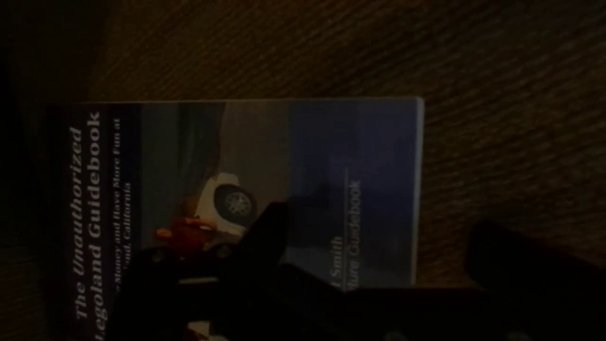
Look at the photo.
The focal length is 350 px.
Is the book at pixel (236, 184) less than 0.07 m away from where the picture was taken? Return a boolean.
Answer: false
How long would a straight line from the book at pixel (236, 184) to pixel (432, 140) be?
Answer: 0.090 m
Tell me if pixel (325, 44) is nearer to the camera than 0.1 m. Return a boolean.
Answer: false
